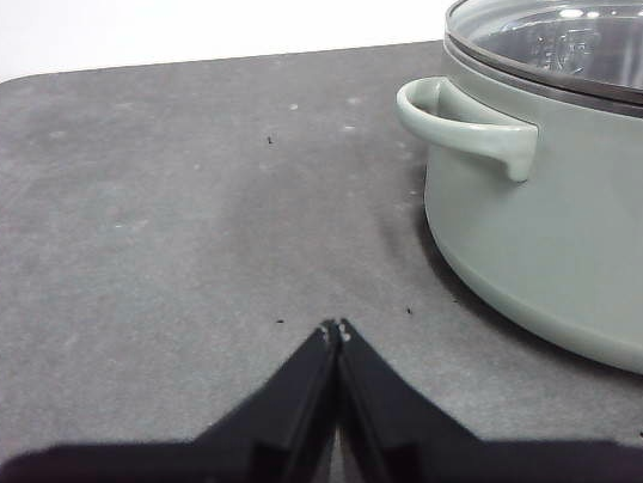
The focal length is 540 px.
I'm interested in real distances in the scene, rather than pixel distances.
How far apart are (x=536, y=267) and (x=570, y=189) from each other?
4.4 cm

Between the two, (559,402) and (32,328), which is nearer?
(559,402)

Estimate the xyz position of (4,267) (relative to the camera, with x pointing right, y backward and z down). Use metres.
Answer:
(-0.210, -0.367, 0.017)

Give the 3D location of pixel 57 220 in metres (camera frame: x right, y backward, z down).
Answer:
(-0.197, -0.414, -0.016)

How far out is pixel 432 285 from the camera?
32.5cm

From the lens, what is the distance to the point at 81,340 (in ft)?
1.004

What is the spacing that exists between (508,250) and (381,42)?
0.600 metres

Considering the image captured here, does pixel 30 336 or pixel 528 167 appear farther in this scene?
pixel 30 336

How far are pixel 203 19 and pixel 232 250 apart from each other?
47.4 cm

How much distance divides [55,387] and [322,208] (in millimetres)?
208

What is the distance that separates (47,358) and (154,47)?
0.547 meters

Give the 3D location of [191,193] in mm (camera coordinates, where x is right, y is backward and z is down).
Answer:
(-104, -438, -39)

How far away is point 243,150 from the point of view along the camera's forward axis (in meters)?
0.500

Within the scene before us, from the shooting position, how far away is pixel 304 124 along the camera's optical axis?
54.0 cm

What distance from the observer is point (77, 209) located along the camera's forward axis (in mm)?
424

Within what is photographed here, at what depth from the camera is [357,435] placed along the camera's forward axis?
0.304 ft

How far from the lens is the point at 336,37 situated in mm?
762

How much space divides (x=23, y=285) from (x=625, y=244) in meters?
0.338

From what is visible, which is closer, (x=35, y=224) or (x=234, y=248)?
(x=234, y=248)

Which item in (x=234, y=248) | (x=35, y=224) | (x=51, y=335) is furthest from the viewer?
(x=35, y=224)

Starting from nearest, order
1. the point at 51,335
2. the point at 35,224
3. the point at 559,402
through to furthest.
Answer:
1. the point at 559,402
2. the point at 51,335
3. the point at 35,224

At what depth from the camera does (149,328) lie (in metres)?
0.311

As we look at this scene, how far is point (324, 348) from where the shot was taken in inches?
4.44
